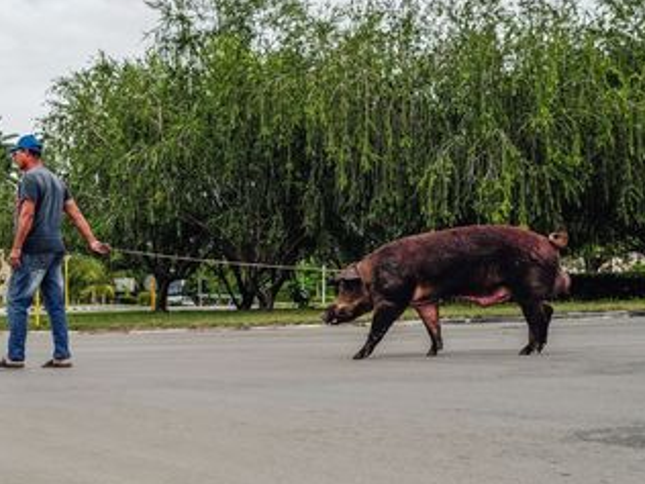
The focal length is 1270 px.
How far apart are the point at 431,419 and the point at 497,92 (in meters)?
24.0

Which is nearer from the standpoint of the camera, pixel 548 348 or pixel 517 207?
pixel 548 348

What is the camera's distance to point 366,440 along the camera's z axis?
5.48 m

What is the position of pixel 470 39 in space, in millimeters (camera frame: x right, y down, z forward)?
(3489, -4779, 30254)

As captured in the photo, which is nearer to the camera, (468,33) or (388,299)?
(388,299)

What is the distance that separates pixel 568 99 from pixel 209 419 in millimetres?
25270

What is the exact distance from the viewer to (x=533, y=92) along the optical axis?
29715 mm

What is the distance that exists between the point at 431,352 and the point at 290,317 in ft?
46.5

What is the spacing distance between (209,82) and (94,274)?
38.2 m

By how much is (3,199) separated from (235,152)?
7852 millimetres

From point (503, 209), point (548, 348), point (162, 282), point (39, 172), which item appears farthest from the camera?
point (162, 282)

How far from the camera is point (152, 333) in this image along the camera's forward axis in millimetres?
21047

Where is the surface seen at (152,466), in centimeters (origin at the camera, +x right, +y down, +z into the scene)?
(-64, 84, 478)

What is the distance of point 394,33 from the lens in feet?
101

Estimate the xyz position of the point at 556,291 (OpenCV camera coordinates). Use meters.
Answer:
(2.15, 0.45, 11.90)

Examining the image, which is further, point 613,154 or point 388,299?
point 613,154

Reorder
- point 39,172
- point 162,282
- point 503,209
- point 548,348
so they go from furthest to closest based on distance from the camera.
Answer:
point 162,282 > point 503,209 > point 548,348 > point 39,172

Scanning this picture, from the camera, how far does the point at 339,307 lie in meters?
12.0

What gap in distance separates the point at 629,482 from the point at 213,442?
74.7 inches

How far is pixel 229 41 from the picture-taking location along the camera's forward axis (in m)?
30.4

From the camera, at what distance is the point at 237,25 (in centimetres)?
3383

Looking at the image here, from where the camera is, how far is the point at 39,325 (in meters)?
23.7

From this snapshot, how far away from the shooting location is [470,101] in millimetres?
29589
